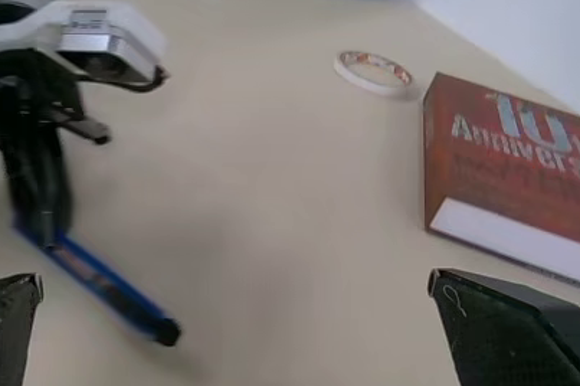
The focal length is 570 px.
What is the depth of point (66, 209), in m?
0.31
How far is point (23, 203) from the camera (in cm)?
30.2
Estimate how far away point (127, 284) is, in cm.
29.7
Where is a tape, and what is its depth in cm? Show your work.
Location: (347, 58)
Edges: (335, 60), (412, 86)
Size in pixels = sqrt((412 - 335)**2 + (86 - 60)**2) = 81 px
Actual size ~ 8.8 cm
Distance from the camera = focal length * actual size / size in pixels = 570 * 8.8 / 81 = 61.9 cm
